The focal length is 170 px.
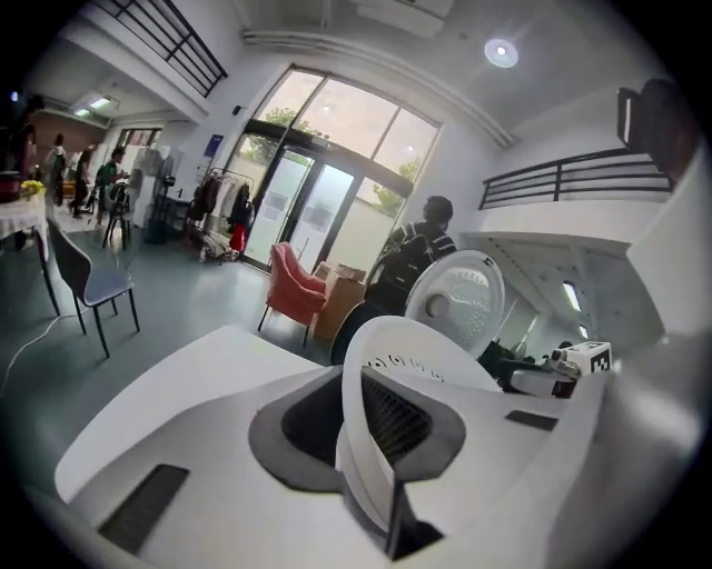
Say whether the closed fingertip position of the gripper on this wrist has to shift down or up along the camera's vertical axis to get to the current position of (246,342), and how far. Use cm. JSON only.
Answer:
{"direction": "down", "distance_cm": 11.9}

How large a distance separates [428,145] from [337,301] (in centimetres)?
351.5

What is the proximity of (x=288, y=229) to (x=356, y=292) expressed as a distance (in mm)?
1900

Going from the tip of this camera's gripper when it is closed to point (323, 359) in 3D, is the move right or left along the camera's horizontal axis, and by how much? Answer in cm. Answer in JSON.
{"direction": "left", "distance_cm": 30.4}

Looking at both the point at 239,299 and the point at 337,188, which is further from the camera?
the point at 337,188

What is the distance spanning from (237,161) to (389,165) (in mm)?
2901

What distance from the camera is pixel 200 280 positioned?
68.41 inches

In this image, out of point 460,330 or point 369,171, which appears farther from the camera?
point 369,171

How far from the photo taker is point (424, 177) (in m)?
2.552

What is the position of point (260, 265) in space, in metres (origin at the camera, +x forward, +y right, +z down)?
(2.951, -1.718, -0.406)

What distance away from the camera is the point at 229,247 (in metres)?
2.500

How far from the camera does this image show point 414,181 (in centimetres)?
275.5

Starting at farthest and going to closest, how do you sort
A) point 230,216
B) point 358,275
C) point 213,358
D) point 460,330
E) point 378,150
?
point 378,150 > point 230,216 > point 358,275 > point 213,358 > point 460,330

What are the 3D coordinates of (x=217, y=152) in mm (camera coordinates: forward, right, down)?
(2055, -2416, -2414)

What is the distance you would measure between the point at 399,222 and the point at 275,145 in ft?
8.953

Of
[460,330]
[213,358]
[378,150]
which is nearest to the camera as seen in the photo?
[460,330]

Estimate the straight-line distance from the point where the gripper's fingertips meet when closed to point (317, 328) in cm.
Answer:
189.2

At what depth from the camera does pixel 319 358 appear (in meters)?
1.635

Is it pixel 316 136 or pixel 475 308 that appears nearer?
pixel 475 308

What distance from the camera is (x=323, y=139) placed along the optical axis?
2424mm

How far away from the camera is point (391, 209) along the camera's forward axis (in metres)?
2.906

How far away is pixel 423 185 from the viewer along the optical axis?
2.585 meters

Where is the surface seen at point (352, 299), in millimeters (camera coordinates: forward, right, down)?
(1882, 2, 147)

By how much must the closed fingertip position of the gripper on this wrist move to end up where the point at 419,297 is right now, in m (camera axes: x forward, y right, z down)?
(0.162, 0.107, -0.035)

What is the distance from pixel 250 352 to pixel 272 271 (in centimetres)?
133.8

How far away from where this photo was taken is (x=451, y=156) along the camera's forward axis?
2.446 m

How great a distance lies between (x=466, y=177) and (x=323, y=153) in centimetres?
272.7
